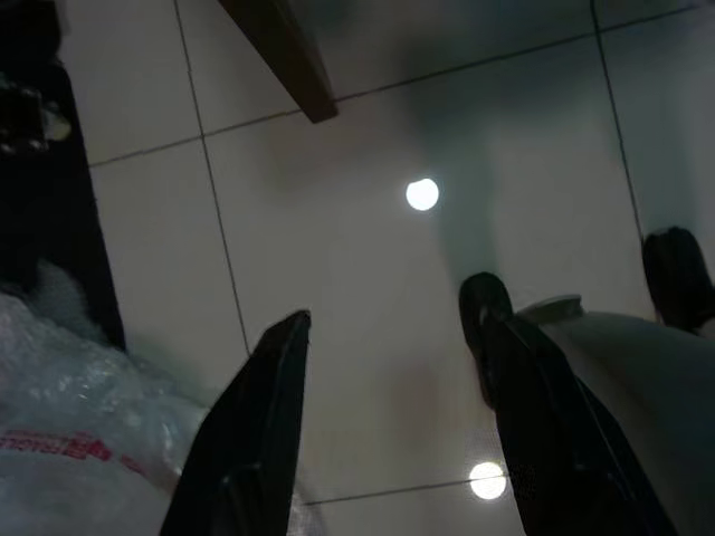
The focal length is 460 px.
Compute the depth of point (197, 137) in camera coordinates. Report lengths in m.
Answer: 0.670
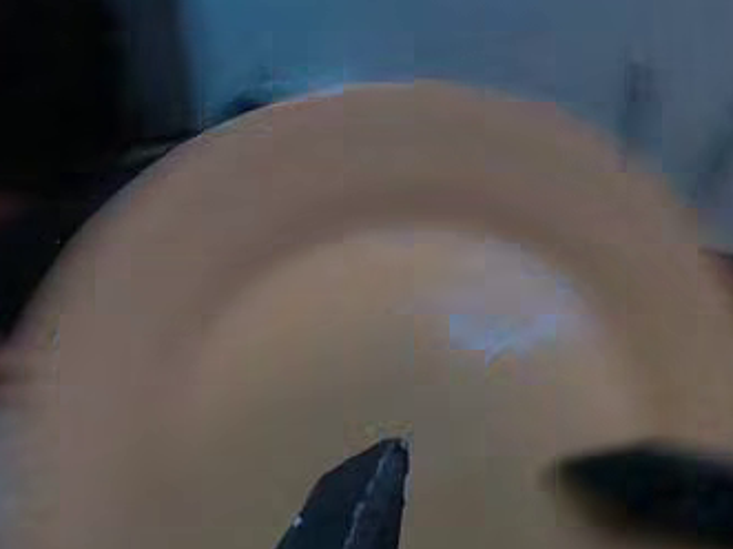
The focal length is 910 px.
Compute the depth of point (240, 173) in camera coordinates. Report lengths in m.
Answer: 0.226
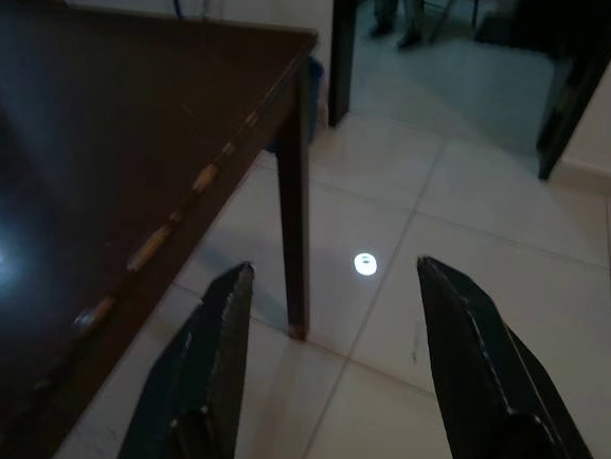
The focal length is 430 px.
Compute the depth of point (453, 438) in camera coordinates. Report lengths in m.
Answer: 0.085
